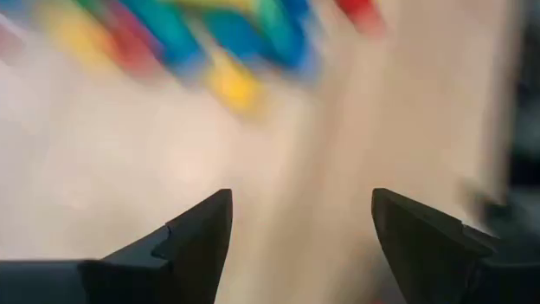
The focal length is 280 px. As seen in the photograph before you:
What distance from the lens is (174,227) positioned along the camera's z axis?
0.073m

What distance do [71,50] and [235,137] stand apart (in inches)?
6.71

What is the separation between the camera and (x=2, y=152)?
234mm

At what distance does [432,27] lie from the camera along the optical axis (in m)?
0.296

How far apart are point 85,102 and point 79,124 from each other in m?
0.020

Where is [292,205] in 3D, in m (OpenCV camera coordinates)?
(0.020, 0.047, 0.246)

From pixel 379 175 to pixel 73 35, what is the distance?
311 millimetres

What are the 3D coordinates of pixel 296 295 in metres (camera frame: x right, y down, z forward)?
(0.022, 0.120, 0.232)

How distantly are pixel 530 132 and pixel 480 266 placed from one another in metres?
0.315

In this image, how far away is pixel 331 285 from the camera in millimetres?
236

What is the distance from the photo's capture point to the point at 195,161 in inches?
9.71

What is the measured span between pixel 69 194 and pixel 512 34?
47.0 cm

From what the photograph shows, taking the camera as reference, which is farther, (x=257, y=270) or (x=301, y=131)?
(x=301, y=131)

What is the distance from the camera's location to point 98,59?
0.843 feet

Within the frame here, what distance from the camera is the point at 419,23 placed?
296 millimetres

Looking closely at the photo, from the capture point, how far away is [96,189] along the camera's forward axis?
23.5cm

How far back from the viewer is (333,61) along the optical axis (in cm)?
27.7

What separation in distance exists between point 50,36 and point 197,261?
0.293m

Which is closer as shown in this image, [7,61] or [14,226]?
[14,226]

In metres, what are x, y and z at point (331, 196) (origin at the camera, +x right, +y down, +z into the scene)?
(0.056, 0.040, 0.251)
